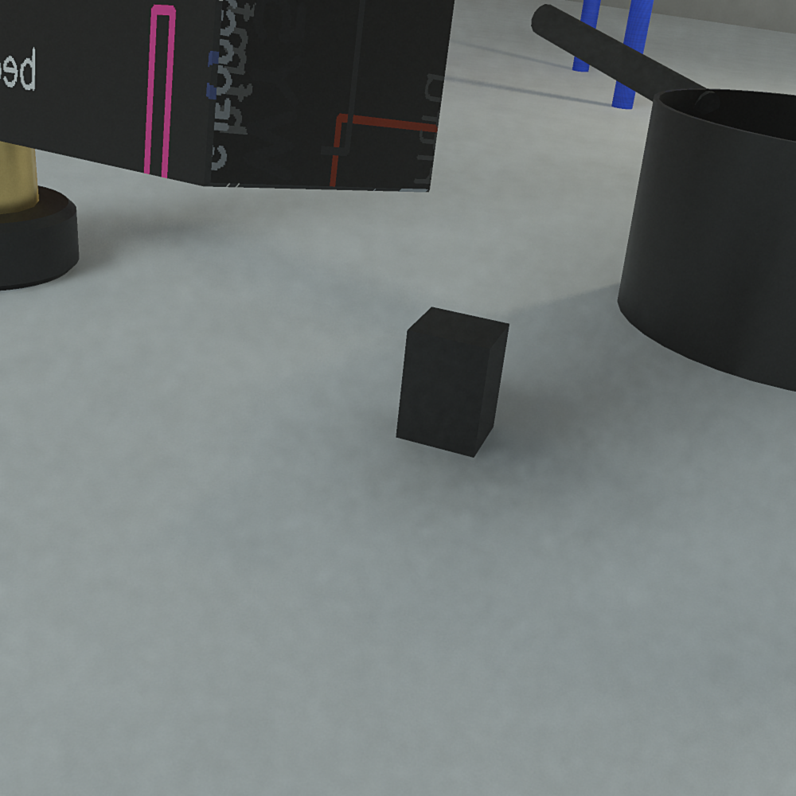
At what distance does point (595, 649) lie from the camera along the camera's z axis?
27.6cm

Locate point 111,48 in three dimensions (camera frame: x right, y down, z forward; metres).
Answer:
(-0.054, -0.066, 0.178)

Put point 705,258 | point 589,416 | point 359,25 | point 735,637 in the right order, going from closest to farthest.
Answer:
1. point 359,25
2. point 735,637
3. point 589,416
4. point 705,258

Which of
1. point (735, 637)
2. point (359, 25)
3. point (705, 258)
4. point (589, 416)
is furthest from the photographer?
point (705, 258)

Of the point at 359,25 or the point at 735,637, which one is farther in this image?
the point at 735,637

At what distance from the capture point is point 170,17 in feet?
0.55

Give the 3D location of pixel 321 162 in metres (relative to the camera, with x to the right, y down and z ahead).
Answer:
(-0.015, -0.047, 0.188)

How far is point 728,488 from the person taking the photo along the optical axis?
0.37 m

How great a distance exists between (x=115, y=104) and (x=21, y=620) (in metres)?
0.15

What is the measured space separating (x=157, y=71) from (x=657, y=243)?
0.37 meters

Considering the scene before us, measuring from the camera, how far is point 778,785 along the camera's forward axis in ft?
0.78

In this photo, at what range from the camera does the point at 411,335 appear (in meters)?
0.36

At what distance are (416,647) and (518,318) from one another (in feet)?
0.91

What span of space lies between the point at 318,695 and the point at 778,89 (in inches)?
65.45

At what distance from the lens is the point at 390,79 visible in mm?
197

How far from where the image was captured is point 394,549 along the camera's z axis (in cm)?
31.2

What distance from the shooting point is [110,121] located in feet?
0.60

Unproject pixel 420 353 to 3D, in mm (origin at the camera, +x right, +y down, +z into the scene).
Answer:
(9, -17, 362)

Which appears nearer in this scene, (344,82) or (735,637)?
(344,82)

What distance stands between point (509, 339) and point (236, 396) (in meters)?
0.16

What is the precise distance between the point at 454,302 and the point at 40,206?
0.23 meters

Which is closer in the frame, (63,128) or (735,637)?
(63,128)

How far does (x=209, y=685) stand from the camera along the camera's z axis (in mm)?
249
